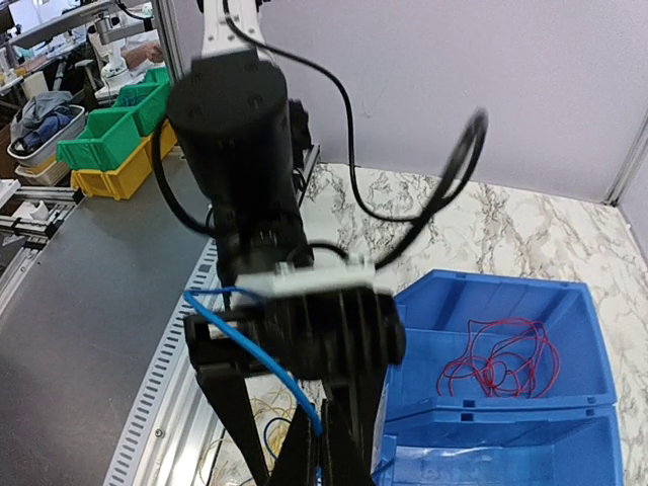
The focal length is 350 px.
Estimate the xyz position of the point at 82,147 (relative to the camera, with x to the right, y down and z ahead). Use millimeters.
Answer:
(-445, -178, 548)

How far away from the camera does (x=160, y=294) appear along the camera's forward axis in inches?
19.34

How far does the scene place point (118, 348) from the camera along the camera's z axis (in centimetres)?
42.6

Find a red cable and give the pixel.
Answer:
(501, 359)

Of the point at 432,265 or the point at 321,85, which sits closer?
the point at 432,265

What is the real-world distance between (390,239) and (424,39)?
0.363 meters

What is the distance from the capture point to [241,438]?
14.0 cm

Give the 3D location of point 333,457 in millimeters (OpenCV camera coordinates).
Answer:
(4, 47, 66)

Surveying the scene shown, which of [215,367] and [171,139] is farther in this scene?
[171,139]

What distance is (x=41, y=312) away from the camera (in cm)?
46.4

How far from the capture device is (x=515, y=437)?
281 millimetres

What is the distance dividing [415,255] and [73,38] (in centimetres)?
356.8

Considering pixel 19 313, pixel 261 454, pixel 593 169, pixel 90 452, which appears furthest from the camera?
pixel 593 169

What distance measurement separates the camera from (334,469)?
61 mm

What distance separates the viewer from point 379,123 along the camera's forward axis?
0.675 m

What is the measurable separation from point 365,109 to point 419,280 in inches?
16.60

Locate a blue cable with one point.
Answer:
(247, 342)

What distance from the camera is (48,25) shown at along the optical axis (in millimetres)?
511

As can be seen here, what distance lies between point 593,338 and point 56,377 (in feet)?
2.284
